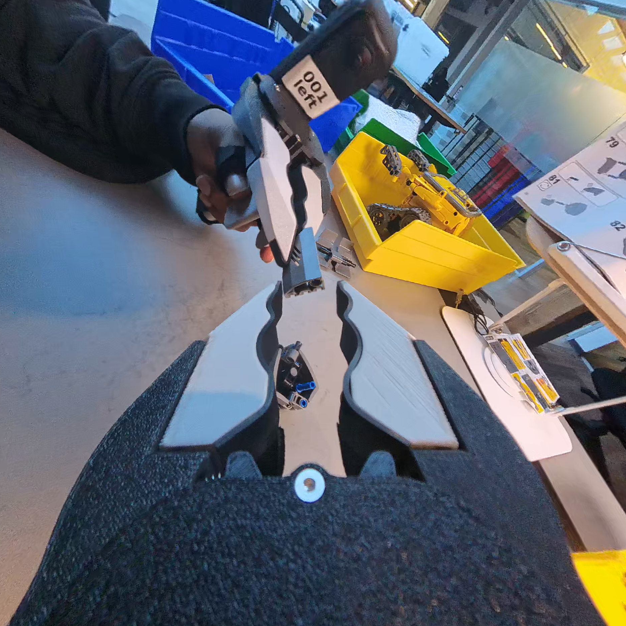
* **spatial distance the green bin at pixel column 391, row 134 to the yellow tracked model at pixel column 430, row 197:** 26.5 centimetres
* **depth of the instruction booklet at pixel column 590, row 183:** 32.3 centimetres
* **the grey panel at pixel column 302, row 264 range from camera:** 15.3 centimetres
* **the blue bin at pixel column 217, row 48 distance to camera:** 43.4 centimetres
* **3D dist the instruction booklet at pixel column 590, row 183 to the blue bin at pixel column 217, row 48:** 57.1 centimetres
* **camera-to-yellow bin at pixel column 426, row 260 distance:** 38.8 centimetres
